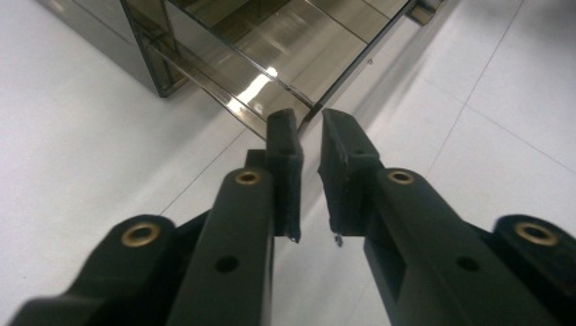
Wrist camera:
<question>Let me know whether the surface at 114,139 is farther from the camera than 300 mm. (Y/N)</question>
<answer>N</answer>
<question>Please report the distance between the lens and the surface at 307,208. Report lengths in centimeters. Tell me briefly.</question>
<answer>Relative to the camera, the surface at 307,208 sits at a depth of 14.2 cm.</answer>
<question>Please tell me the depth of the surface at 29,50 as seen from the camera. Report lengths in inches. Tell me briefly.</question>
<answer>From where the picture was taken, the surface at 29,50 is about 6.3 in away.</answer>
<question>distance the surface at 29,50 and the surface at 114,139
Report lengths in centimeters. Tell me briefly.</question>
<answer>Going straight from the surface at 29,50 to the surface at 114,139 covers 7.6 cm.</answer>
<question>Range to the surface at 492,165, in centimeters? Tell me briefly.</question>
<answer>Looking through the camera, the surface at 492,165 is about 16.8 cm away.</answer>
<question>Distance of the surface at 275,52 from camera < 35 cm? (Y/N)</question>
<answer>Y</answer>
